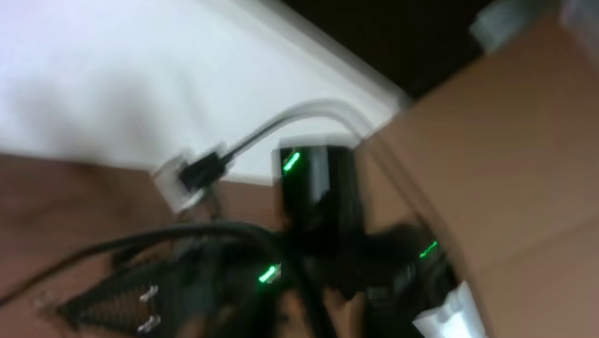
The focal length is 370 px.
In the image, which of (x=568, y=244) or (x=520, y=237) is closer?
(x=568, y=244)

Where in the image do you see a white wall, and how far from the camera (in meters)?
(88,71), 0.475 meters

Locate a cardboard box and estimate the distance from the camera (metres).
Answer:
(547, 164), 0.726 metres

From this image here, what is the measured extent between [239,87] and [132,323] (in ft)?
1.412

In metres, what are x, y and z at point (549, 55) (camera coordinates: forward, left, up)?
(0.740, -0.517, 0.234)

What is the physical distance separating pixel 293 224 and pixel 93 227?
0.412 metres

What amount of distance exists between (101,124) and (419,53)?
2.075ft

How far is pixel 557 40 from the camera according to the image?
0.733 m

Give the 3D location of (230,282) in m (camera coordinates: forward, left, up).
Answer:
(0.283, 0.052, -0.085)

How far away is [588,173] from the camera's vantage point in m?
0.684

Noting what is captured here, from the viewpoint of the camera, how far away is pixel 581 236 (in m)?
0.683

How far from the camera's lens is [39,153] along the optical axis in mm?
571

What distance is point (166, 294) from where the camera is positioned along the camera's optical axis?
0.814ft

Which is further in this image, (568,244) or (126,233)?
(568,244)

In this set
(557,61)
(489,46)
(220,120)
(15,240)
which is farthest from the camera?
(489,46)

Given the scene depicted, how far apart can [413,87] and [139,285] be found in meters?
0.829

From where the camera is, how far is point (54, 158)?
58.5 centimetres

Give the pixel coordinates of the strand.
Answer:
(311, 309)

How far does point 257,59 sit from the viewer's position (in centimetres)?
56.7

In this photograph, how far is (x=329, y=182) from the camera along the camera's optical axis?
0.946 feet
